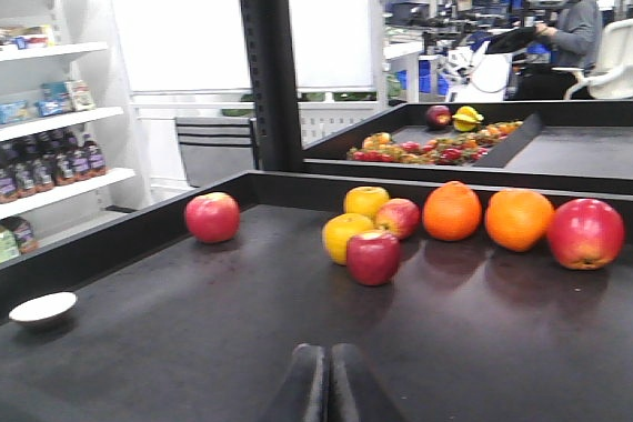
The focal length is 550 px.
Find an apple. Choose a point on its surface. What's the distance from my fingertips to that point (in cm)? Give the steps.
Where the fingertips would meet: pixel (326, 386), depth ≈ 12.0 cm
Apple: pixel (586, 230), depth ≈ 72.7 cm
Forward = object depth - fingertip depth = 72.7 - 12.0 = 60.7 cm
Right of the fingertips ≈ 34.4 cm
Down from the fingertips ≈ -5.5 cm
Total distance = √(forward² + right² + down²) = √(60.7² + 34.4² + (-5.5)²) = 70.0 cm
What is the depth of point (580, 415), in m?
0.502
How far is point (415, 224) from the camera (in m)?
0.923
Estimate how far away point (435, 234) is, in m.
0.893
